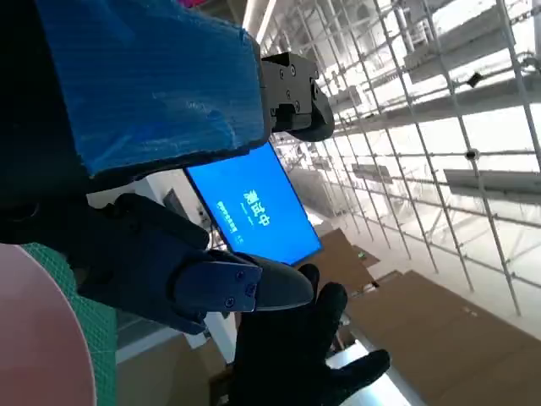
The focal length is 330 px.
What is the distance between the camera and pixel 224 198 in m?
1.325

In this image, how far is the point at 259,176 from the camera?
135.2 cm

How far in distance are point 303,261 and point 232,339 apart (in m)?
0.436

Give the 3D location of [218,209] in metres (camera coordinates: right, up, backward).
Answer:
(-0.203, -0.017, -1.323)

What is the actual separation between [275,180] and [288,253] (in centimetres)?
31.2

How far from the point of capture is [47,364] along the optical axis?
0.920 feet

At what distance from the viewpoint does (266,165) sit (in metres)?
1.355

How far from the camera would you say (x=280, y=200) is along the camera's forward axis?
137.8cm

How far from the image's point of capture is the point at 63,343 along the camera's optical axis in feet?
0.944

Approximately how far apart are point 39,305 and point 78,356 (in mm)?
55

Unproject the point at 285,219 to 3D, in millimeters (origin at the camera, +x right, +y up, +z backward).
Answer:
(66, -60, -1391)

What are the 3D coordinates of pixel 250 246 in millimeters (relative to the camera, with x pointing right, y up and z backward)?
(-77, -170, -1362)

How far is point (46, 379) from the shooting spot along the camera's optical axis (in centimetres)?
27.6

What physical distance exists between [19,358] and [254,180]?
1106 mm

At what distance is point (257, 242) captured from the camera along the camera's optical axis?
4.488ft

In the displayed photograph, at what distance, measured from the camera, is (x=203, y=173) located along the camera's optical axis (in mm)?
1300

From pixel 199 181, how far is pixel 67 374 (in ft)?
3.446
